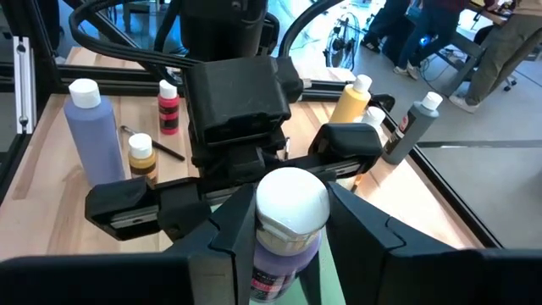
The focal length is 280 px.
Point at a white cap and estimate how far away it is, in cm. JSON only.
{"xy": [85, 97], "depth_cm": 30.2}
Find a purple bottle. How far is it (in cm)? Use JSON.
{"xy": [89, 113], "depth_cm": 30.8}
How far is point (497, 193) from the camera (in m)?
2.03
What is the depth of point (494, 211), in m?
1.87
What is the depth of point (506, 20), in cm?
262.0
